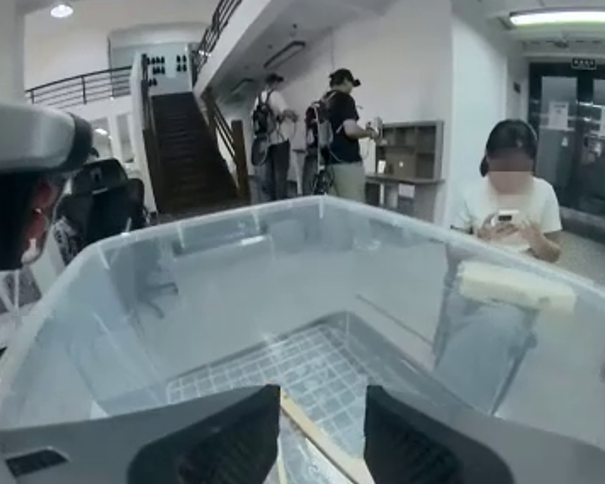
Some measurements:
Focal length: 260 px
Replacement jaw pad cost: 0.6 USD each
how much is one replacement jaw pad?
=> One replacement jaw pad costs 0.6 USD.
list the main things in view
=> clear plastic bin, gripper jaws, people, staircase, shelf unit
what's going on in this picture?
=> A gripper with dark jaws is held over a clear plastic bin in an indoor space, with several people and a staircase in the background.
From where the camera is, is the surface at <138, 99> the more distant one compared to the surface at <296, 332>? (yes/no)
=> Yes
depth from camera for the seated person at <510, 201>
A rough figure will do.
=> 0.8 m
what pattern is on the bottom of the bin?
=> It has a grid of squares.
